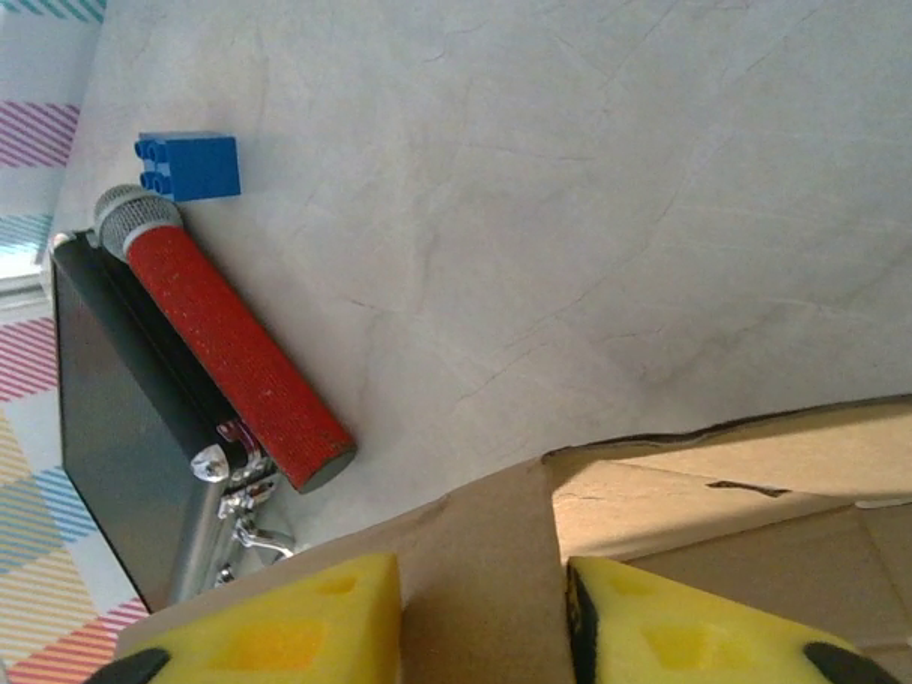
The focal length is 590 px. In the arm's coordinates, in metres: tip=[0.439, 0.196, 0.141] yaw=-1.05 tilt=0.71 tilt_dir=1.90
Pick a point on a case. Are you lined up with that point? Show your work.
Case: at (120, 436)
Going straight down, the gripper lands at: (483, 585)
Offset right in the image: about -0.378 m
Offset up in the image: about -0.114 m, after correcting for the viewing angle (in raw pixels, the point is above the landing spot)
Image right, in the arm's axes = (cos(yaw), sin(yaw)) = (cos(-1.05), sin(-1.05)) = (0.498, -0.867)
Image up, in the arm's axes = (-sin(yaw), cos(yaw)) = (0.867, 0.498)
Move = offset right * image right + offset up * image up = -0.378 * (0.498, -0.867) + (-0.114) * (0.867, 0.498) = (-0.287, 0.271) m
Target = tip + move = (0.439, 0.196) + (-0.287, 0.271) = (0.152, 0.467) m
Length of the move = sqrt((-0.287)^2 + 0.271^2) = 0.395 m
Lined up (within 0.02 m)? 0.395 >= 0.02, so no
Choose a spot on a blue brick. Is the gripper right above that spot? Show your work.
Blue brick: at (191, 166)
Going straight down, the gripper lands at: (483, 585)
Offset right in the image: about -0.278 m
Offset up in the image: about 0.062 m
Image right, in the arm's axes = (cos(yaw), sin(yaw)) = (cos(-1.05), sin(-1.05)) = (0.498, -0.867)
Image up, in the arm's axes = (-sin(yaw), cos(yaw)) = (0.867, 0.498)
Move = offset right * image right + offset up * image up = -0.278 * (0.498, -0.867) + 0.062 * (0.867, 0.498) = (-0.085, 0.272) m
Target = tip + move = (0.439, 0.196) + (-0.085, 0.272) = (0.354, 0.468) m
Length of the move = sqrt((-0.085)^2 + 0.272^2) = 0.285 m
Lined up (within 0.02 m)? 0.285 >= 0.02, so no
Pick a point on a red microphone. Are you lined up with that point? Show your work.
Red microphone: at (224, 337)
Going straight down, the gripper lands at: (483, 585)
Offset right in the image: about -0.270 m
Offset up in the image: about -0.031 m, after correcting for the viewing angle (in raw pixels, the point is above the landing spot)
Image right, in the arm's axes = (cos(yaw), sin(yaw)) = (cos(-1.05), sin(-1.05)) = (0.498, -0.867)
Image up, in the arm's axes = (-sin(yaw), cos(yaw)) = (0.867, 0.498)
Move = offset right * image right + offset up * image up = -0.270 * (0.498, -0.867) + (-0.031) * (0.867, 0.498) = (-0.161, 0.219) m
Target = tip + move = (0.439, 0.196) + (-0.161, 0.219) = (0.278, 0.415) m
Length of the move = sqrt((-0.161)^2 + 0.219^2) = 0.272 m
Lined up (within 0.02 m)? 0.272 >= 0.02, so no
